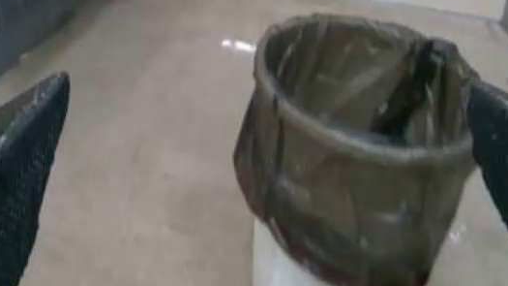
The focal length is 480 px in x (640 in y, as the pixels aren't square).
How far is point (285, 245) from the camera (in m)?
0.487
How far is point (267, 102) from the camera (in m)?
0.467
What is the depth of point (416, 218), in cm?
43.9
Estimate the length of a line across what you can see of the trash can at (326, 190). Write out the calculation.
Real size: about 22.5 cm
Opposite edges: (236, 171), (453, 217)
Apparent size = sqrt((453 - 236)^2 + (217 - 171)^2) = 222 px
